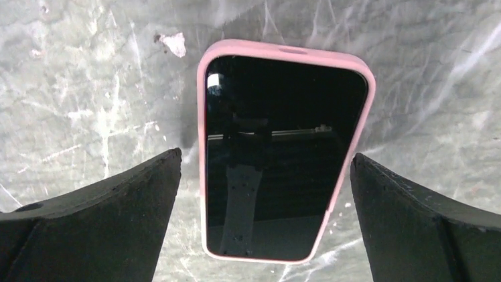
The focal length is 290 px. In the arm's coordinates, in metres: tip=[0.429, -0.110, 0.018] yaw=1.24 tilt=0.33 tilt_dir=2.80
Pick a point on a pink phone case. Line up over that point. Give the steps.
Pink phone case: at (241, 47)
Spot straight below the gripper: (265, 156)
Offset right in the picture ≈ -0.008 m
Offset up in the picture ≈ 0.057 m
Picture right, in the arm's axes = (cos(yaw), sin(yaw)) = (cos(1.24), sin(1.24)) = (0.325, 0.946)
Picture up, in the arm's axes = (-sin(yaw), cos(yaw)) = (-0.946, 0.325)
Move = offset right × picture right + offset up × picture up = -0.008 × (0.325, 0.946) + 0.057 × (-0.946, 0.325) = (-0.057, 0.011) m
New position = tip + move = (0.429, -0.110) + (-0.057, 0.011) = (0.372, -0.099) m
Length of the move = √((-0.057)² + 0.011²) = 0.058 m
Lined up already (within 0.02 m)? 0.058 ≥ 0.02, so no
